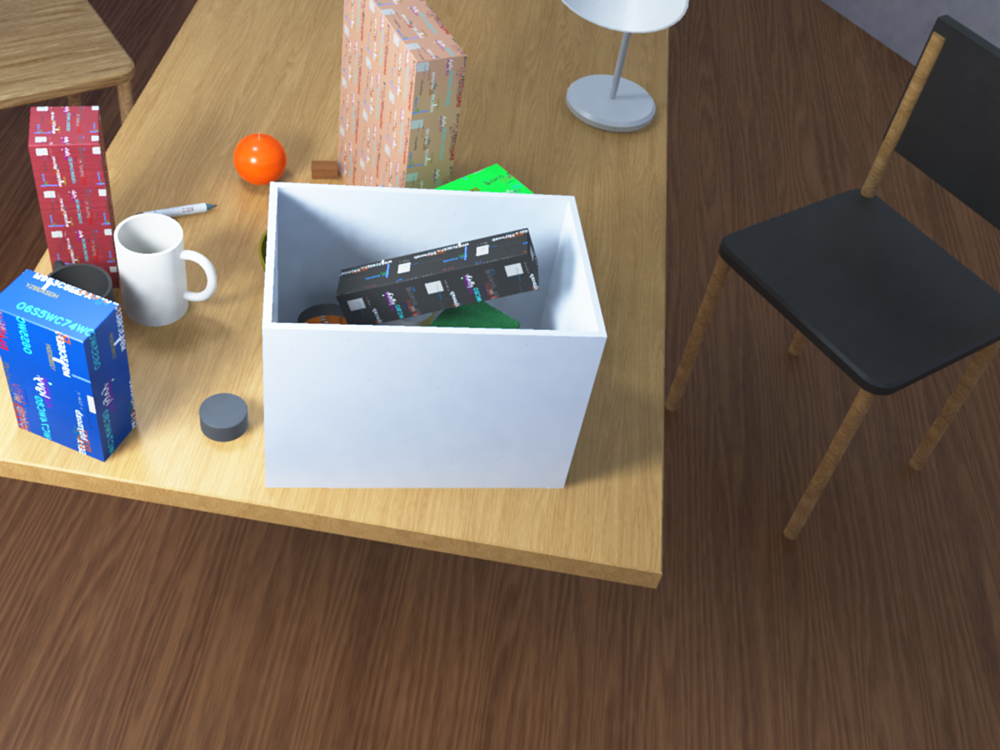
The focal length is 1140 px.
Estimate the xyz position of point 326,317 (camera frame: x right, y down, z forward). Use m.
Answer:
(-0.177, -0.058, 1.161)

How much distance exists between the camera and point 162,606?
197.9cm

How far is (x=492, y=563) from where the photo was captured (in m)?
2.133

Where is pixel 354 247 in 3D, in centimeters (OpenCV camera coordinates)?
(-14.8, -13.0, 116.0)

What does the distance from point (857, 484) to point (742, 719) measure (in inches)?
25.32

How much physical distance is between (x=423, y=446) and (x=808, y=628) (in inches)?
50.53

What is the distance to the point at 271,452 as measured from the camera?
3.557ft

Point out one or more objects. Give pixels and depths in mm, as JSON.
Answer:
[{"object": "block", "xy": [324, 169], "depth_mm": 1455}, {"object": "box", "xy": [438, 278], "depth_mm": 1075}]

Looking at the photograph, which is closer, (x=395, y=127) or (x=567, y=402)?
(x=567, y=402)

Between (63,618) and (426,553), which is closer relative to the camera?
(63,618)

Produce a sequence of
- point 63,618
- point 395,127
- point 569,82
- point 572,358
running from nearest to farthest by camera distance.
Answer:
point 572,358, point 395,127, point 569,82, point 63,618

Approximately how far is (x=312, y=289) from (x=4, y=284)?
153.0 cm

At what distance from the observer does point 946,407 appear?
7.602 feet

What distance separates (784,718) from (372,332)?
134.2 cm

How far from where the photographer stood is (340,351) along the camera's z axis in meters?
0.993

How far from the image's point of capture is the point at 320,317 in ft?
3.812

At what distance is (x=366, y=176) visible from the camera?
139.0 cm

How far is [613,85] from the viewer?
1.639m
